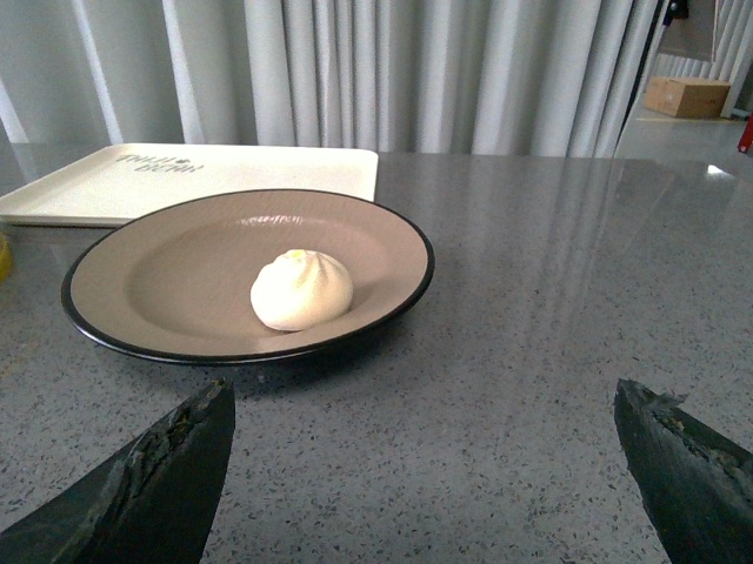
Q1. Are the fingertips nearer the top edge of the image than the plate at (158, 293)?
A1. No.

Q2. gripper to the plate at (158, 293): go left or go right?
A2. Left.

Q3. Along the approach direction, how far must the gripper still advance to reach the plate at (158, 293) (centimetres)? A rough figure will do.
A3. Approximately 18 cm.

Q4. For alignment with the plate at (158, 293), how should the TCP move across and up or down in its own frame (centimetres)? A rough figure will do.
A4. 15 cm to the left, 8 cm down.

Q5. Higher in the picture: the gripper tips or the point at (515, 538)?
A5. The gripper tips.

